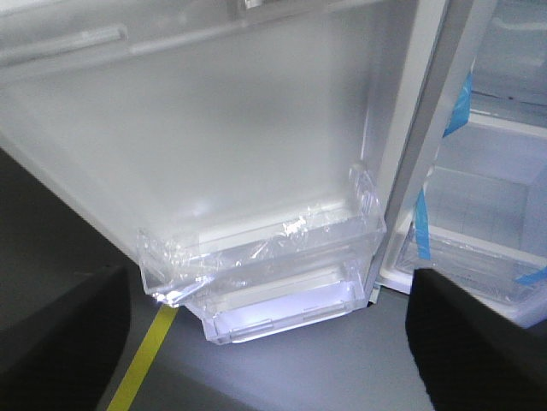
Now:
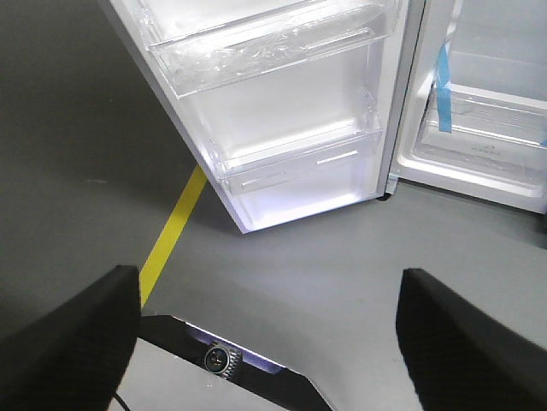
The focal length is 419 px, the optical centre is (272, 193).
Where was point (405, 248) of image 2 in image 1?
[387, 362]
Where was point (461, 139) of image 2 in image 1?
[439, 266]
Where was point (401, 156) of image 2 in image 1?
[383, 269]
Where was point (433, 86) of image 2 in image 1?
[412, 225]
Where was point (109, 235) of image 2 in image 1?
hidden
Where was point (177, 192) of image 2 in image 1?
hidden
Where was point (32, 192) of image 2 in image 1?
[18, 281]
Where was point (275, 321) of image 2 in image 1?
out of view
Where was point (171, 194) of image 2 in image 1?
hidden
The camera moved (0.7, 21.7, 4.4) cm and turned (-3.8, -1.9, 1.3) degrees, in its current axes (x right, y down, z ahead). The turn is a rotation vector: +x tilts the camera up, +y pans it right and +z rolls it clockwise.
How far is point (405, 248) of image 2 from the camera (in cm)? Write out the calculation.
Same point in image 1: (387, 362)
Lens distortion: small
Without the rotation = (387, 362) rotated by (3.8, 1.9, -1.3) degrees = (403, 329)
Disparity in y = 329 - 248 = 81 px
Pixels from centre = 329 - 193 = 136 px
Depth = (focal length * move down - pixels from centre * move ahead) / disparity = (419 * 21.7 - 136 * 4.4) / 81 = (9092.3 - 598.4) / 81 = 8493.9 / 81 = 104.9 cm
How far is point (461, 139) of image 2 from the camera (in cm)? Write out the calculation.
Same point in image 1: (439, 266)
Lens distortion: small
Without the rotation = (439, 266) rotated by (3.8, 1.9, -1.3) degrees = (455, 234)
Disparity in y = 234 - 139 = 95 px
Pixels from centre = 234 - 193 = 41 px
Depth = (focal length * move down - pixels from centre * move ahead) / disparity = (419 * 21.7 - 41 * 4.4) / 95 = (9092.3 - 180.4) / 95 = 8911.9 / 95 = 93.8 cm
